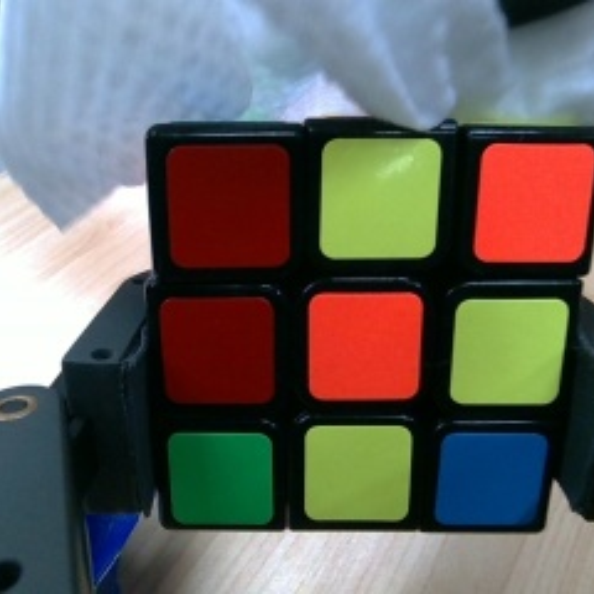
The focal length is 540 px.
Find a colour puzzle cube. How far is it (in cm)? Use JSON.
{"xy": [374, 246], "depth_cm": 7.3}
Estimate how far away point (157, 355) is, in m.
0.078
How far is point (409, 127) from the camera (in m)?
0.070
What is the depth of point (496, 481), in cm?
7.9
